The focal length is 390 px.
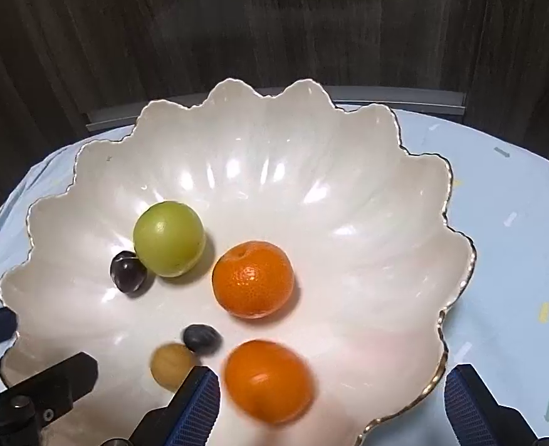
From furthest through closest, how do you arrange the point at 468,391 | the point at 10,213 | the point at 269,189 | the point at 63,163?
the point at 63,163
the point at 10,213
the point at 269,189
the point at 468,391

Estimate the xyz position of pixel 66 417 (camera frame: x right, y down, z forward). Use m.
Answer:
(-0.117, 0.099, 0.169)

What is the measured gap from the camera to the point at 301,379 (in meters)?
0.180

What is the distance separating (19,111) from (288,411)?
701 mm

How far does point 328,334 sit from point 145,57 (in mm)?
458

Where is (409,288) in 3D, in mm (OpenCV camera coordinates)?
(73, 35, 200)

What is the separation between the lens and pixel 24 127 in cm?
61.1

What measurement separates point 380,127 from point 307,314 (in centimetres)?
13.1

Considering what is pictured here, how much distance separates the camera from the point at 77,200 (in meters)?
0.273

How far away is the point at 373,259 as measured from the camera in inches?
9.30

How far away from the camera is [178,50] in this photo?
1.566ft

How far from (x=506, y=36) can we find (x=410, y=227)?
0.340m

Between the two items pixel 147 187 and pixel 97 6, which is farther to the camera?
pixel 97 6

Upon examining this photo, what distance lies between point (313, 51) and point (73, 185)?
32.7 cm

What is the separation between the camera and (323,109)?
10.75 inches

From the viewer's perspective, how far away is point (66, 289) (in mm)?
246

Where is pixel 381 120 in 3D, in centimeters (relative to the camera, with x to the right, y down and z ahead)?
(6.9, -7.0, 24.6)

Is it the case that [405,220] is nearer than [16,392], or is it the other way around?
[16,392]

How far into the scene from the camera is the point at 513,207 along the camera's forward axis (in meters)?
0.251

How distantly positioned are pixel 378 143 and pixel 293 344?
0.141m

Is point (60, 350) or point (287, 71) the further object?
point (287, 71)

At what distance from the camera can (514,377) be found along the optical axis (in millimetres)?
178

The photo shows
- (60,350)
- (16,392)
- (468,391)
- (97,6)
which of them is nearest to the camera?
(468,391)
